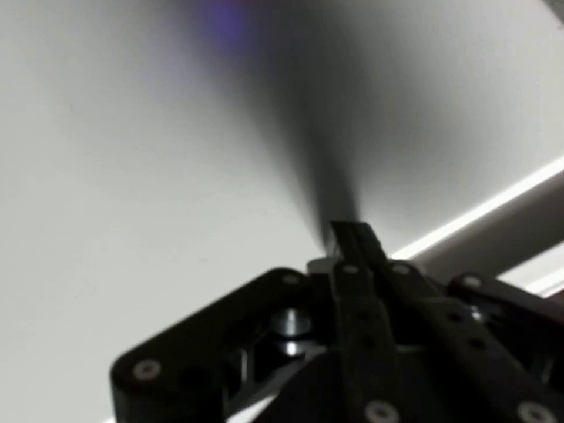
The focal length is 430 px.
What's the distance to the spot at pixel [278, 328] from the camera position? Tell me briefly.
From where the picture was taken, the spot at pixel [278, 328] is about 4.7 in away.
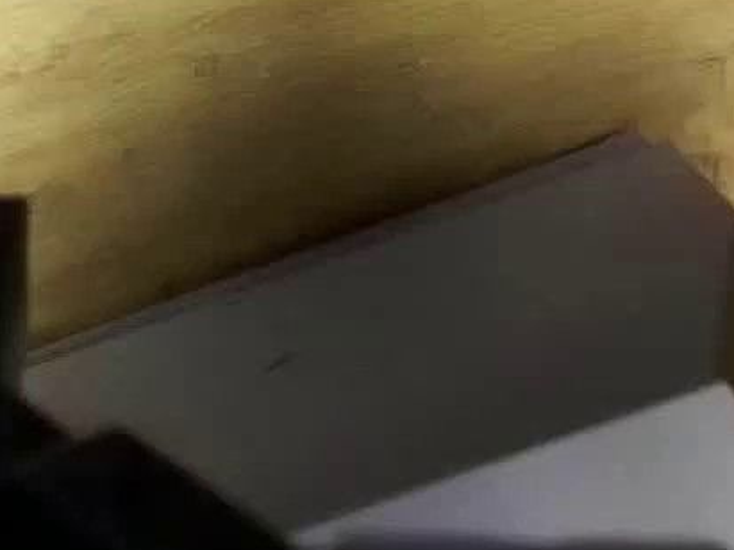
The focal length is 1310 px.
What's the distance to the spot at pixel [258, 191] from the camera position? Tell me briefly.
From where the picture was taken, the spot at pixel [258, 191] is about 28.2 in away.
